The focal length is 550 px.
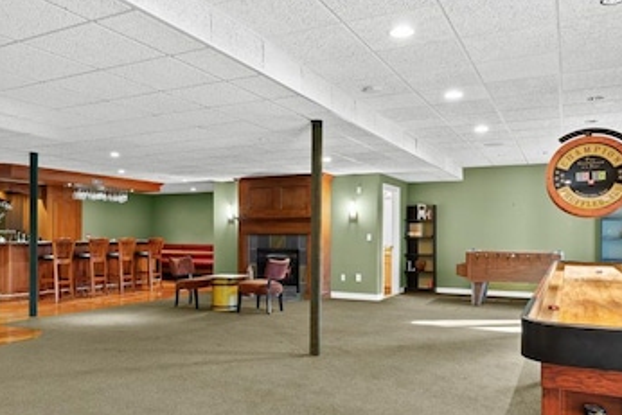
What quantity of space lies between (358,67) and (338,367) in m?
2.67

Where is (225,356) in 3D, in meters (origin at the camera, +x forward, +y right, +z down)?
(5.35, -0.86, 1.49)

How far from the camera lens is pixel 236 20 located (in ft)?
11.9

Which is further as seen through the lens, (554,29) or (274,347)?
(274,347)

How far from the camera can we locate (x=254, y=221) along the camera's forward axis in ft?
36.1

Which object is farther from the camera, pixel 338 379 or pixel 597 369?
pixel 338 379

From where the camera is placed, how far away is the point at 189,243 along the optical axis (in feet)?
50.3

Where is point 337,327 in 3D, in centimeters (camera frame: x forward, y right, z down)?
(713, 33, 159)

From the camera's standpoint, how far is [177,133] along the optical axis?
660 cm

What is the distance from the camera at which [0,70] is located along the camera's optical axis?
415 centimetres

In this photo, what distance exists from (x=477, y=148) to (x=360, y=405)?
592 centimetres

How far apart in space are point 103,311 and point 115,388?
4.38m

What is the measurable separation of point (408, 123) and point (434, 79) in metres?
1.92

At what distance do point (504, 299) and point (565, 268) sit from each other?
207 inches

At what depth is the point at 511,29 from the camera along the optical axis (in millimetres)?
3840

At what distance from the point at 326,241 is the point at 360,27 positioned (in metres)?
7.29

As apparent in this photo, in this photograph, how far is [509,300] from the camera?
10.5m

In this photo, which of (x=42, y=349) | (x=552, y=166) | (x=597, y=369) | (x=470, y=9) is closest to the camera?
(x=597, y=369)

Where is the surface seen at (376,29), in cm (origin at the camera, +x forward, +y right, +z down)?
(378, 43, -120)

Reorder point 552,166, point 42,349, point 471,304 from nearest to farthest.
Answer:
point 552,166 → point 42,349 → point 471,304

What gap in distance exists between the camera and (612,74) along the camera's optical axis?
493 cm

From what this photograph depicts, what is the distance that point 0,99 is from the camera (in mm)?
5019
